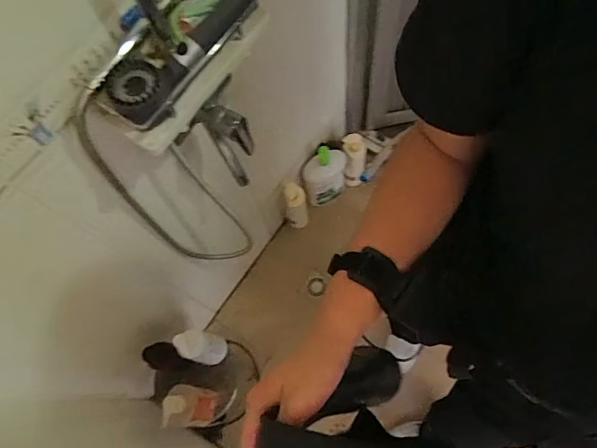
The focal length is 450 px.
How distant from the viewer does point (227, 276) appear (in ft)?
5.088

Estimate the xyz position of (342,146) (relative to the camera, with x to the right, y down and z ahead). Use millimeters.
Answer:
(149, -255, 1482)

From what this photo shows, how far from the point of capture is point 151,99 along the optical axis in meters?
0.578

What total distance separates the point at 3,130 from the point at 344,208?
1.231 meters

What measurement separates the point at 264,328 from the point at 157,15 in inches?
45.32

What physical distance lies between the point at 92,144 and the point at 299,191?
30.27 inches

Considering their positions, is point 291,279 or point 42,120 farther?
point 291,279

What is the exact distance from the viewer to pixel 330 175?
151.9 centimetres

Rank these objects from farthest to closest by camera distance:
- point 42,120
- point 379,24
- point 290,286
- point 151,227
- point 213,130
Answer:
point 290,286
point 379,24
point 151,227
point 213,130
point 42,120

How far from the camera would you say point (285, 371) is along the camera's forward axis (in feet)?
1.231

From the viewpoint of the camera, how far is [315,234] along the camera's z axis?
65.18 inches

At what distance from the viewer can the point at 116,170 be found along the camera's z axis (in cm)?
77.3

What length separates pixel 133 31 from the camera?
2.083 feet

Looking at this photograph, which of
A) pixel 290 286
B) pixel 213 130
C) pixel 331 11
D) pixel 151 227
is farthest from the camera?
pixel 290 286

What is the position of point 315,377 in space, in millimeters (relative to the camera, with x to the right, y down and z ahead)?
(15, 128, 367)

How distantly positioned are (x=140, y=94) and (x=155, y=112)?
0.026 meters

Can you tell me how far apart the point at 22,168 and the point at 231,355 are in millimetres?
1016

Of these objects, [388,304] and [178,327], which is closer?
[388,304]

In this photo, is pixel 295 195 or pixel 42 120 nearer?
pixel 42 120

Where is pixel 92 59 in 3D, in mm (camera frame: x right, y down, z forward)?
(-270, -216, 612)

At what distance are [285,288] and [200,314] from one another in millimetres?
313

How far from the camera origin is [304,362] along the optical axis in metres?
0.373

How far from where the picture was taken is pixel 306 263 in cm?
163.9
